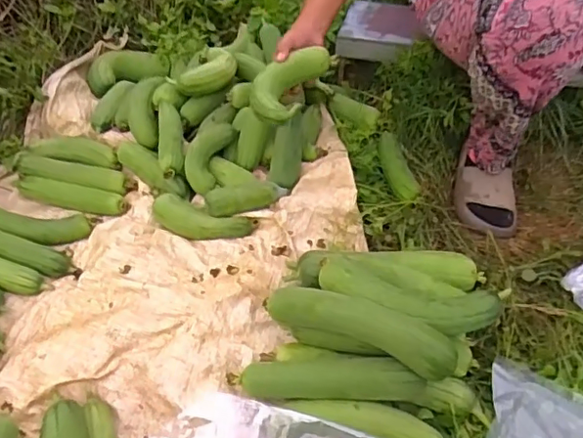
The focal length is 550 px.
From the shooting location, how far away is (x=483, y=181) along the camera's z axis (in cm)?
101.2

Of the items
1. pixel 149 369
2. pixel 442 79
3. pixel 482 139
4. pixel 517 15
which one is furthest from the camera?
pixel 442 79

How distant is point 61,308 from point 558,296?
78.2cm

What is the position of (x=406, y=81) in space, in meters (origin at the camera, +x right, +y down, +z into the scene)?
(0.228, -0.272, 1.092)

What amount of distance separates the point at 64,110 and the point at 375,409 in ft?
2.843

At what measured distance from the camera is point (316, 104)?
115.8 centimetres

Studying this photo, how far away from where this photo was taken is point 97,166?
1.097m

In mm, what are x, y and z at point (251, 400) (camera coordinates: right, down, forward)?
(-53, 242, 737)

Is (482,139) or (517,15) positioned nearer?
(517,15)

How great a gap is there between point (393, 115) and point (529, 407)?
2.039 ft

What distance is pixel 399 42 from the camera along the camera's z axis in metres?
1.128

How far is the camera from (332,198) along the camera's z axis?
0.935m

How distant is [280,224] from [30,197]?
49.8cm

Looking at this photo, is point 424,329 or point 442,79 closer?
point 424,329

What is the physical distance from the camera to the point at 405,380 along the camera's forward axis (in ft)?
2.314

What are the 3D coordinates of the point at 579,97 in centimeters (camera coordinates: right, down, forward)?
(55.1, -23.3, 105.6)

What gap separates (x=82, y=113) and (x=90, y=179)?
17.7 centimetres

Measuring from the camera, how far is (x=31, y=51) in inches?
44.31

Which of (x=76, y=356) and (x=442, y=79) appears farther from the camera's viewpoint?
(x=442, y=79)

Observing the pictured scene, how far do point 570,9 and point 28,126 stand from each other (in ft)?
3.253

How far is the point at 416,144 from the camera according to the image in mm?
1110

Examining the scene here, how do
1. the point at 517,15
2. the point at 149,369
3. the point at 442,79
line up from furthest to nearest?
the point at 442,79 → the point at 149,369 → the point at 517,15

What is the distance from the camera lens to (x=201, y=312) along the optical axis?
816mm
